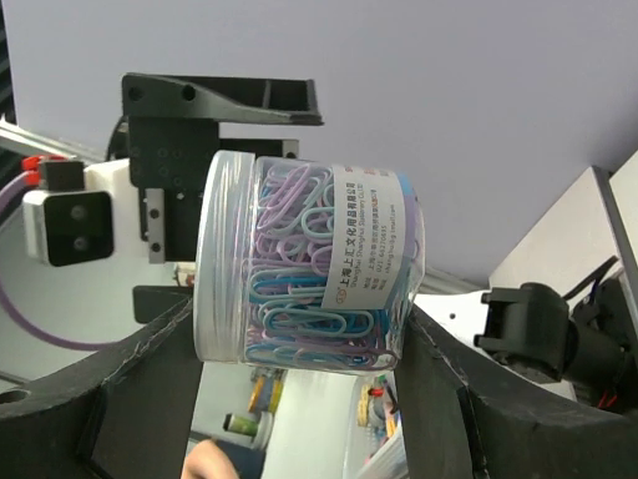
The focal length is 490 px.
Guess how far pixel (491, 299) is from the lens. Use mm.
The camera is 496 mm from pixel (491, 299).
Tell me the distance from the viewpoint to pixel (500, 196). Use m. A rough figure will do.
About 0.76 m.
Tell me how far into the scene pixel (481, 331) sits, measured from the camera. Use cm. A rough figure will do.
Around 49 cm.
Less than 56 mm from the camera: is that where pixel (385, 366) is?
Nope.
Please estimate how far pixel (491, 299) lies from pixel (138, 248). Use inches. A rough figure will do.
Looks like 14 in.
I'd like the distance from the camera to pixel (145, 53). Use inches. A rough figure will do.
I'd say 28 in.
